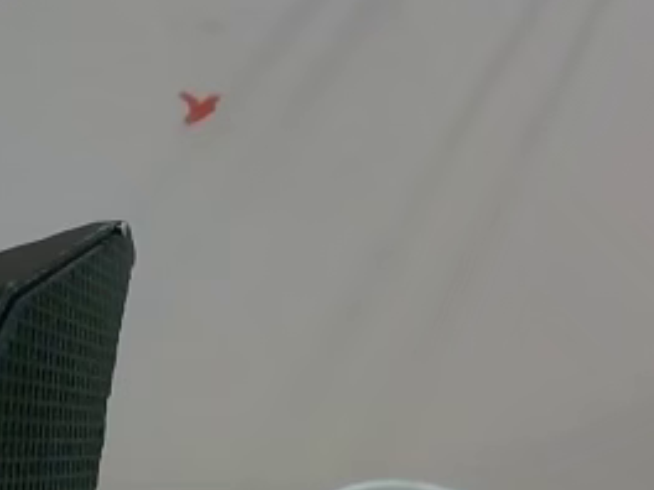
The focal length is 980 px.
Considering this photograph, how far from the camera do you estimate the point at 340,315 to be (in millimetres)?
294

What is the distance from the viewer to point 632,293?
304 millimetres

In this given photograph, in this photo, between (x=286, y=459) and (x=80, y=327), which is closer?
(x=80, y=327)

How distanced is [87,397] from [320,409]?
0.195 meters

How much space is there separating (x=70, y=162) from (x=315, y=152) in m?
0.075

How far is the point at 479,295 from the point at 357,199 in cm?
4.8

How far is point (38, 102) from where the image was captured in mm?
305

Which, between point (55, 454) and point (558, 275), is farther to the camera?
point (558, 275)

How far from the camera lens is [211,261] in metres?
0.294

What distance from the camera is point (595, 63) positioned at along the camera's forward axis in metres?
0.331

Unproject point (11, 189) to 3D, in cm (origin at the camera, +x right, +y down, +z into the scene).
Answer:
(-9.4, -1.7, 29.5)

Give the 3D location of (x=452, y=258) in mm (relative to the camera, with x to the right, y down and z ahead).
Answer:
(39, 4, 302)

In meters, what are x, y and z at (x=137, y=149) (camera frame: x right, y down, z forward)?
(-0.058, -0.030, 0.304)

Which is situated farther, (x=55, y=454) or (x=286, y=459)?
(x=286, y=459)

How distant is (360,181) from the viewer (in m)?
0.308

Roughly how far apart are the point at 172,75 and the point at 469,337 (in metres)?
0.125

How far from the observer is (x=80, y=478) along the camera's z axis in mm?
90

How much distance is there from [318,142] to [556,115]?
0.266 feet

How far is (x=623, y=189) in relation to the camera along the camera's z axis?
0.316 meters

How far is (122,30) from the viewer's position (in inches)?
12.48

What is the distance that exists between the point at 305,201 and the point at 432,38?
0.246 feet
